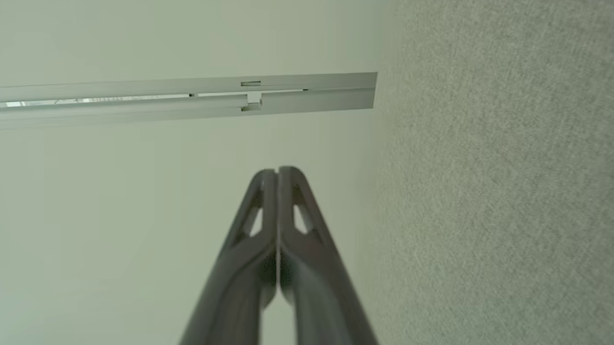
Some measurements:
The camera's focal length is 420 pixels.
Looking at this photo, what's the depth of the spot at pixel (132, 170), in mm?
751 mm
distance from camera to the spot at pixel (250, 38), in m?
0.681 m
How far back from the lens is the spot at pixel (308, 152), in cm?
81.6 cm
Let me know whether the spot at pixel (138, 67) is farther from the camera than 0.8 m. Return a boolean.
False
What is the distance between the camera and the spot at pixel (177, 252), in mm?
883 mm
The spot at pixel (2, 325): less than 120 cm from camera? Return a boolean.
True
